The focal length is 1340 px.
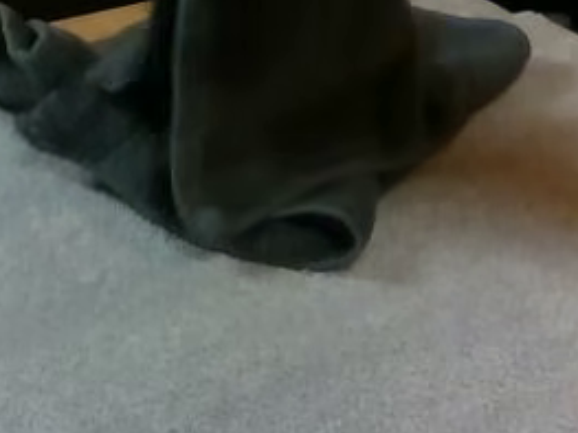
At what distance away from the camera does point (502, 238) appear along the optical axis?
0.700 metres

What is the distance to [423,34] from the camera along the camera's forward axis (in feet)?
2.602

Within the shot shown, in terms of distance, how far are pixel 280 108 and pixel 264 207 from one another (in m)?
0.055

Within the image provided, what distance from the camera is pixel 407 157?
0.729 meters

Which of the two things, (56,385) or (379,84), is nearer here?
(56,385)

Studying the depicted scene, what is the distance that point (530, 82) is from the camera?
856 mm

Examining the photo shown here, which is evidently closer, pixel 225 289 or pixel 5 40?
pixel 225 289

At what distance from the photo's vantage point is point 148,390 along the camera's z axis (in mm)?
571

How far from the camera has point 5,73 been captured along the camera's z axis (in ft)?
2.474

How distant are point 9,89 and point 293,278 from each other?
21.3 centimetres

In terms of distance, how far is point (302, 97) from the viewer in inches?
27.09

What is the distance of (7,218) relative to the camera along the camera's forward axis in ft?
2.220

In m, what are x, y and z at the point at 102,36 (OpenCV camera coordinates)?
(-0.119, -0.115, 0.857)

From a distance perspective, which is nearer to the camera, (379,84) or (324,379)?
(324,379)

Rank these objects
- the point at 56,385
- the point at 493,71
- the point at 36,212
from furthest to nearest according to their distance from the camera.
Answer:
the point at 493,71 > the point at 36,212 > the point at 56,385

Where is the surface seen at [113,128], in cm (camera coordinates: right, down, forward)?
(-9.3, -4.7, 70.8)

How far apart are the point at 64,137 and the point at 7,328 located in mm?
152

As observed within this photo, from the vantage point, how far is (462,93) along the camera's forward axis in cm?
77.8

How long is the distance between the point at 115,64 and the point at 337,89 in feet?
0.401

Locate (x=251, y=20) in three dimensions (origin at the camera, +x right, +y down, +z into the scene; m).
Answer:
(-0.018, -0.093, 0.649)

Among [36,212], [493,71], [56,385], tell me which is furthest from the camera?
[493,71]

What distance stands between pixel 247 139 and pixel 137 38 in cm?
10.3

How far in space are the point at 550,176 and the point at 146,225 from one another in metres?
0.230
